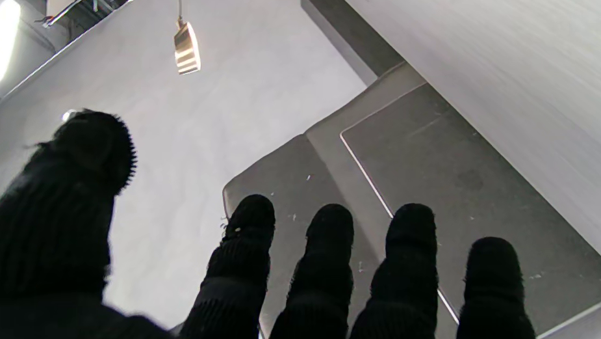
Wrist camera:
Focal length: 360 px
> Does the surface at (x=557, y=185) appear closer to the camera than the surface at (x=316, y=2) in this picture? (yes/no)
Yes.
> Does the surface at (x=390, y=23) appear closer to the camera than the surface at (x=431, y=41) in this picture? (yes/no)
No.
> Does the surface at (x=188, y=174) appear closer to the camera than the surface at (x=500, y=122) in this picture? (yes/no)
No.
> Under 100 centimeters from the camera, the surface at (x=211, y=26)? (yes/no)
Yes.
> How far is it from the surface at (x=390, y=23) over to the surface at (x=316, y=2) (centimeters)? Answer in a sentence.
From the surface at (x=390, y=23) to the surface at (x=316, y=2) it is 27.4 centimeters.
